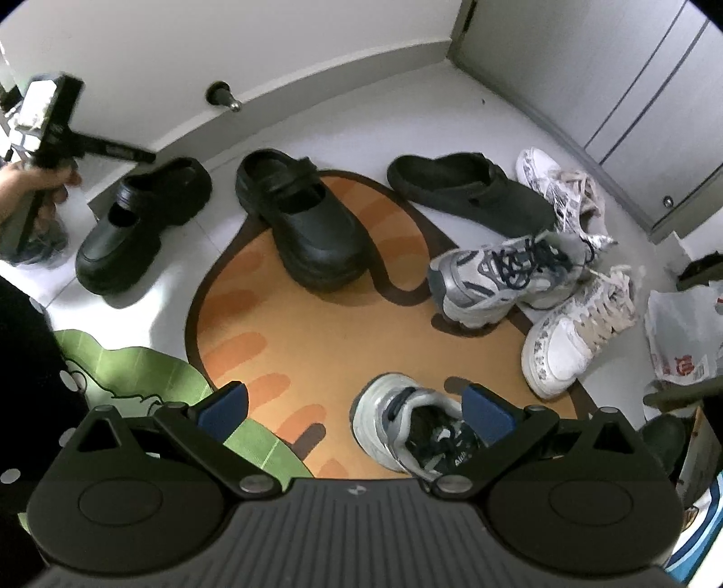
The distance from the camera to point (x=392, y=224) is twenty inches.
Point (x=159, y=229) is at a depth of seventeen inches.
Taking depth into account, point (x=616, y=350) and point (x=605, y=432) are twenty-two inches apart.
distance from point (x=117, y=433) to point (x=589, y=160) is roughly thirty-seven inches
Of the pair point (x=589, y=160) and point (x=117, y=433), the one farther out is point (x=589, y=160).
